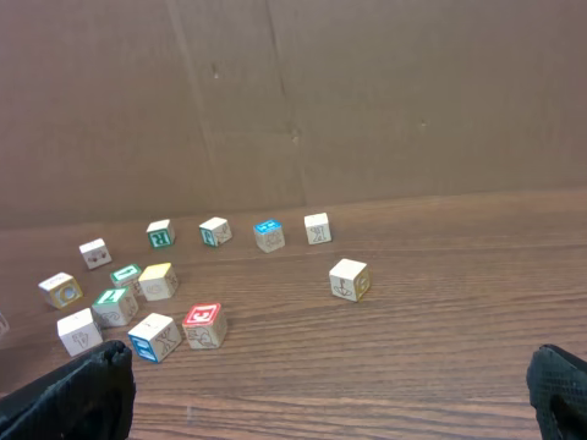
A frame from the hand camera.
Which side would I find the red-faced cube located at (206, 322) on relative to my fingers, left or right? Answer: left
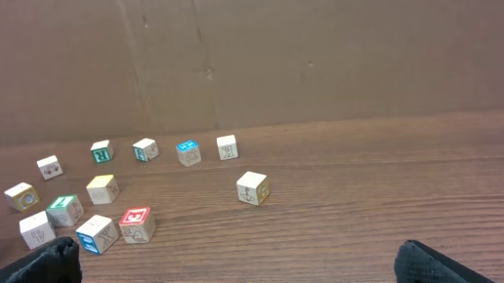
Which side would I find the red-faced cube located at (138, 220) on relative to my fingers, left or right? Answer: left
